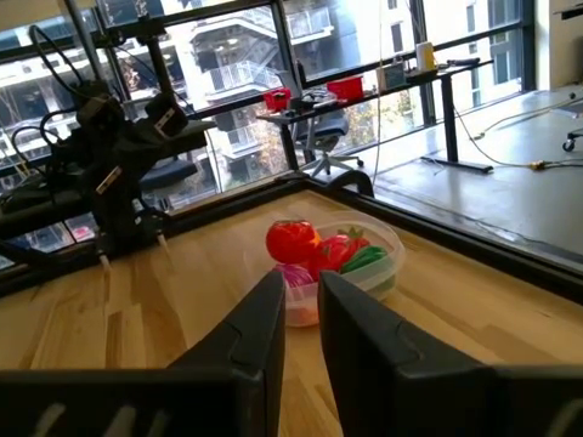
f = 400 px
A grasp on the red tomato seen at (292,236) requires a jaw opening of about 6 cm.
